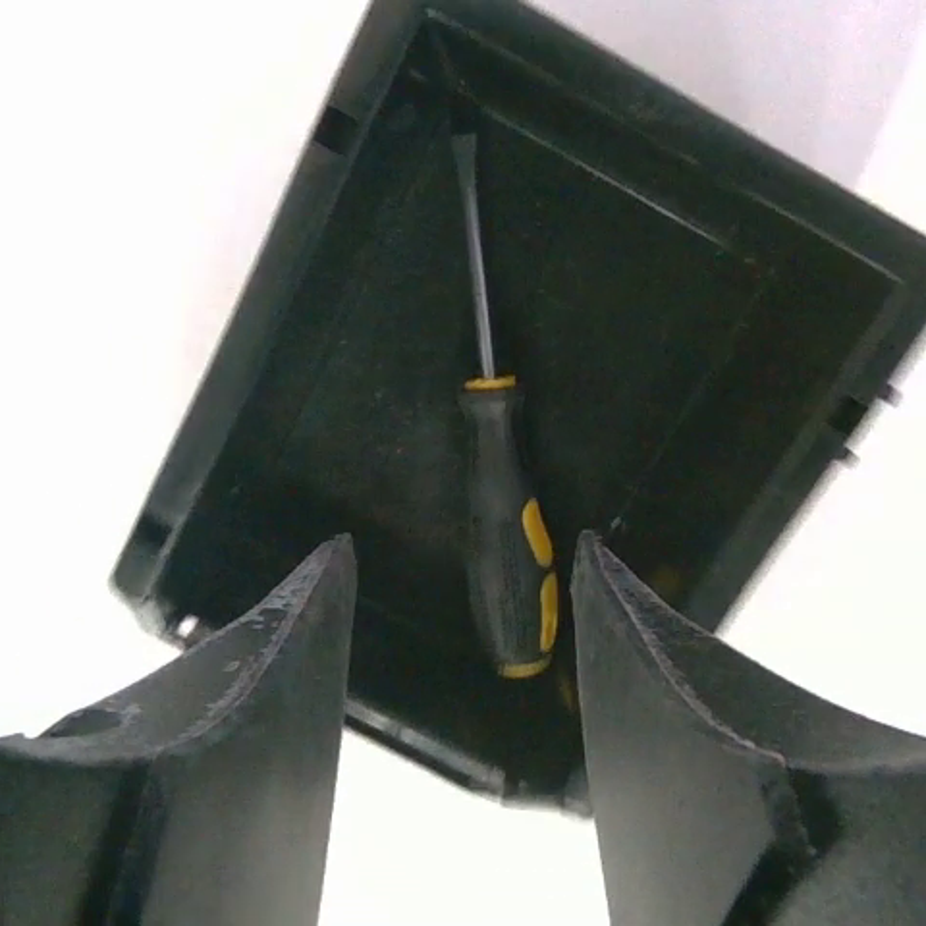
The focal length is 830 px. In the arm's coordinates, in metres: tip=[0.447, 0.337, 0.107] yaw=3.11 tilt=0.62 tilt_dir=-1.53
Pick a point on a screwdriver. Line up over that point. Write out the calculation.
Screwdriver: pixel (510, 544)
Going straight down, the gripper lands at: (481, 446)
Offset right in the image ≈ 0.009 m
Offset up in the image ≈ -0.027 m
Image right, in the arm's axes = (cos(yaw), sin(yaw)) = (cos(3.11), sin(3.11)) = (-1.000, 0.032)
Image up, in the arm's axes = (-sin(yaw), cos(yaw)) = (-0.032, -1.000)
Move = offset right × image right + offset up × image up = 0.009 × (-1.000, 0.032) + (-0.027) × (-0.032, -1.000) = (-0.008, 0.027) m
New position = tip + move = (0.447, 0.337) + (-0.008, 0.027) = (0.439, 0.364) m
Distance to move = √((-0.008)² + 0.027²) = 0.028 m
Lined up before moving (within 0.02 m)? 0.028 ≥ 0.02, so no
